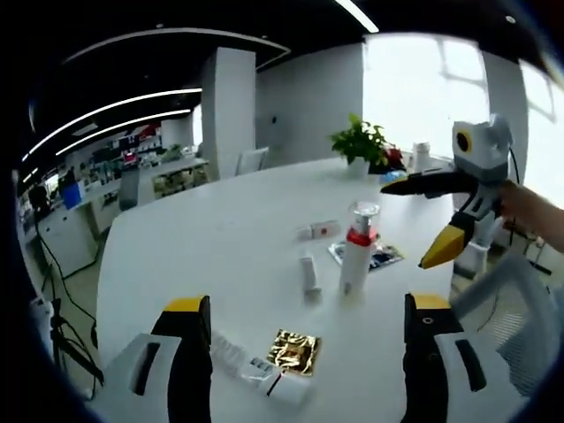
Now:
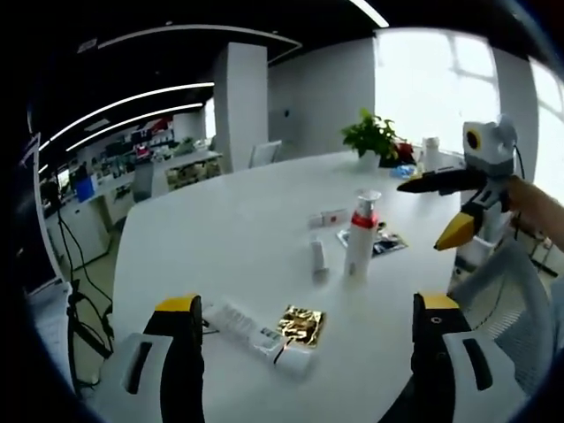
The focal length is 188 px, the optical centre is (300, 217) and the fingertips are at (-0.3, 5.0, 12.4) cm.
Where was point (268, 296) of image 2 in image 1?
[256, 320]
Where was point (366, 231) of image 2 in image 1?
[363, 249]
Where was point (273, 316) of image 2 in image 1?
[263, 342]
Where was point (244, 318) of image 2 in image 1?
[231, 346]
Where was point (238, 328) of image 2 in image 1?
[226, 357]
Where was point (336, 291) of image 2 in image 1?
[330, 313]
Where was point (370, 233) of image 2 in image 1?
[367, 250]
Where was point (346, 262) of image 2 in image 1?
[340, 281]
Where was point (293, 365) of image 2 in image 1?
[287, 398]
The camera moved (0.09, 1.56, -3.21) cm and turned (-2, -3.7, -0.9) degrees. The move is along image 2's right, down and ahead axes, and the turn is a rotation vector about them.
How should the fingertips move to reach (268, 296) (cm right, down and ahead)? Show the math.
Match in image 1: (256, 320)
Lens distortion: too large to triangulate
Estimated depth ≈ 29.8 cm
Right of the camera ≈ -5.5 cm
Down from the camera ≈ 13.6 cm
Offset = (right, down, depth) − fingertips = (-5.5, 13.6, 29.8) − (-0.3, 5.0, 12.4) = (-5.2, 8.6, 17.4) cm
Between the fingers? no
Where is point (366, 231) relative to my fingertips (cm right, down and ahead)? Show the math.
Match in image 1: (363, 249)
Lens distortion: too large to triangulate
Estimated depth ≈ 26.8 cm
Right of the camera ≈ 9.8 cm
Down from the camera ≈ 2.1 cm
Offset = (right, down, depth) − fingertips = (9.8, 2.1, 26.8) − (-0.3, 5.0, 12.4) = (10.1, -2.9, 14.4) cm
Between the fingers? no
